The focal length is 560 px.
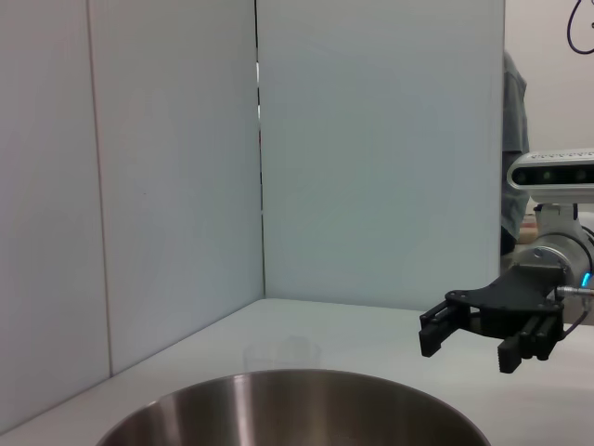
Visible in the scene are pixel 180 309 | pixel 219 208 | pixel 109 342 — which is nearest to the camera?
pixel 109 342

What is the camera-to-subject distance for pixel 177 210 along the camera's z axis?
76.6 centimetres

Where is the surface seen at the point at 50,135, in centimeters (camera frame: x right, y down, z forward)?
(-23.8, -8.9, 56.6)

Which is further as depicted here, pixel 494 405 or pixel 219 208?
pixel 219 208

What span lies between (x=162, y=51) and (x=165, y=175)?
15.8 centimetres

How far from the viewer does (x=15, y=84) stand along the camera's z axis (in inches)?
20.76

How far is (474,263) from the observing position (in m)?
0.873

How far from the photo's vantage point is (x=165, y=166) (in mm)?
740

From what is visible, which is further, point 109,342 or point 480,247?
point 480,247

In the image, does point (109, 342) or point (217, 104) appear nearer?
point (109, 342)

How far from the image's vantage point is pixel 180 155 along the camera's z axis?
0.771m

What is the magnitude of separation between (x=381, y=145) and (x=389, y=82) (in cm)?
9.8

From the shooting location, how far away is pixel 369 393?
396 millimetres

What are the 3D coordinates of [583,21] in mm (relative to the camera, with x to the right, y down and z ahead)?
(1068, -744, 2081)

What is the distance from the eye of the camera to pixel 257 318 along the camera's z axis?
0.879 metres

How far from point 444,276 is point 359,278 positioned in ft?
0.450

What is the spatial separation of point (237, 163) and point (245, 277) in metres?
0.190

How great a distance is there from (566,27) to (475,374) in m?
1.898

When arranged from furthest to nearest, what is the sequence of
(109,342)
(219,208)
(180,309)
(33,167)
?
(219,208), (180,309), (109,342), (33,167)

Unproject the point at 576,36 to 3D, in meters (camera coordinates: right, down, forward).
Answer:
(1.050, -0.694, 2.095)

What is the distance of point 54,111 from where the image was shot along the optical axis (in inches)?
22.45

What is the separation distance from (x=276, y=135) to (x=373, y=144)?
6.82 inches

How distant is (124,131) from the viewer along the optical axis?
666 millimetres
